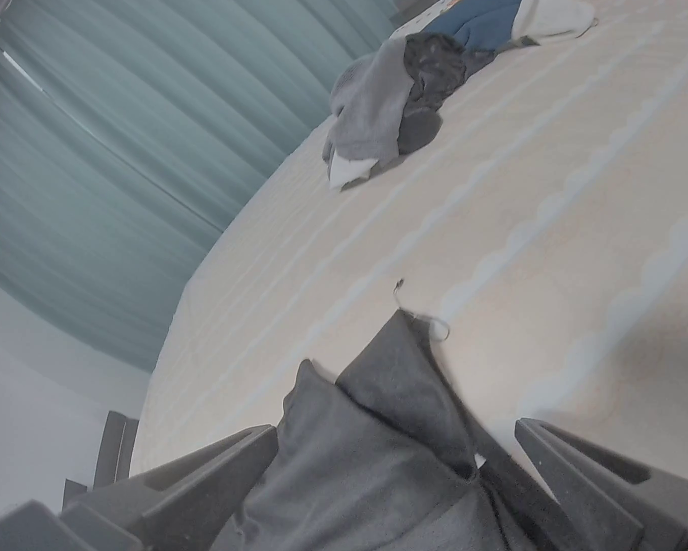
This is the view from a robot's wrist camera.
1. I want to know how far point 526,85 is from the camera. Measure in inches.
8.6 inches
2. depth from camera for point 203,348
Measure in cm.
48.9 centimetres
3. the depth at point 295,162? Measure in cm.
88.2 centimetres
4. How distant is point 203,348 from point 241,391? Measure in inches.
10.2 inches
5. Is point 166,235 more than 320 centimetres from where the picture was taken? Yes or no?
no
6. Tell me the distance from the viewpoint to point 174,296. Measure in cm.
175.6 centimetres
